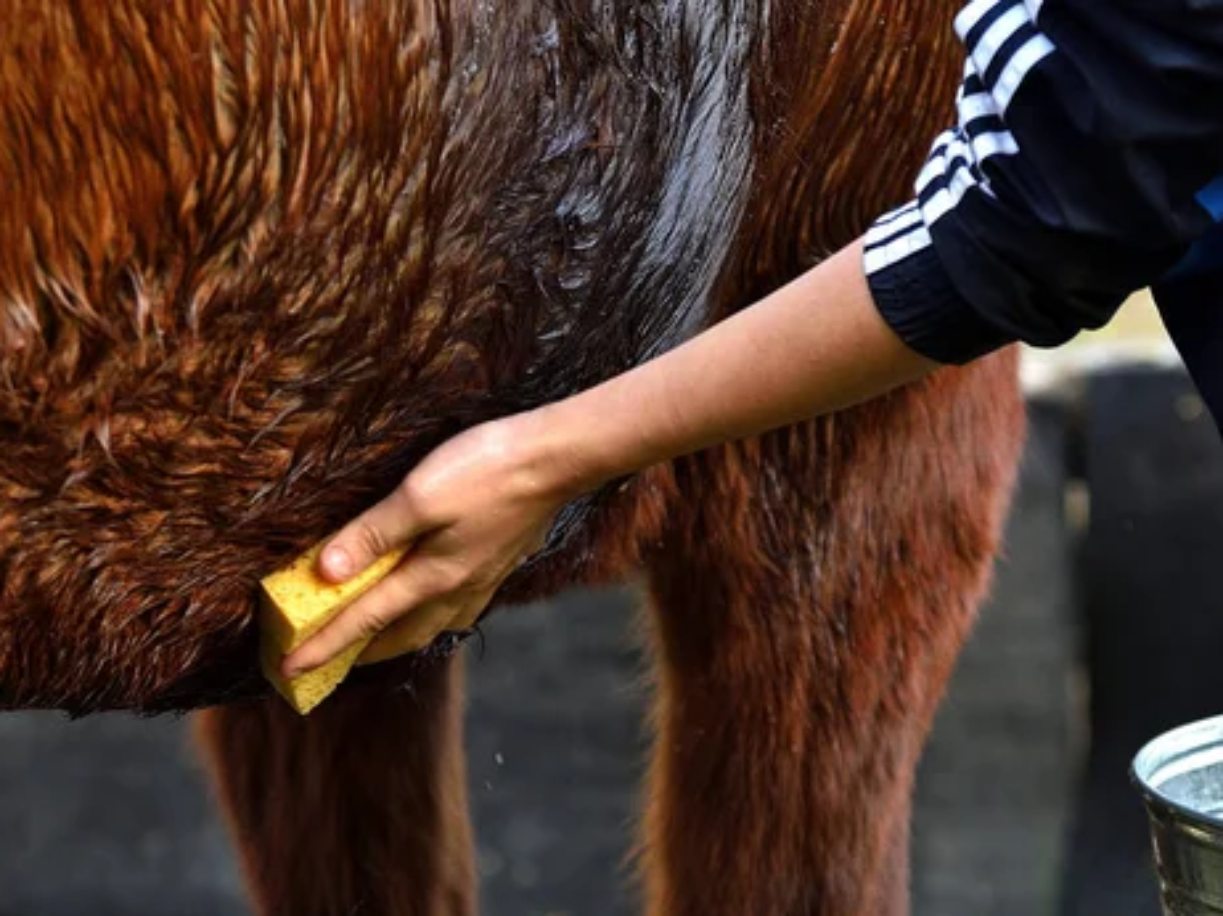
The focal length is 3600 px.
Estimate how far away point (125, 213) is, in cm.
158.3
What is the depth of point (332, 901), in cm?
242.8
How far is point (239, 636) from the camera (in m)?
1.743
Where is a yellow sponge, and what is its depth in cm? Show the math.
Position in the image: (308, 618)
Opposite edges: (281, 694), (321, 546)
Apparent span = sqrt((321 - 281)**2 + (694 - 546)**2) = 153 px
Real span ~ 7.3 cm
Distance = focal length * real span / apparent span = 3600 * 7.3 / 153 = 171.8 cm
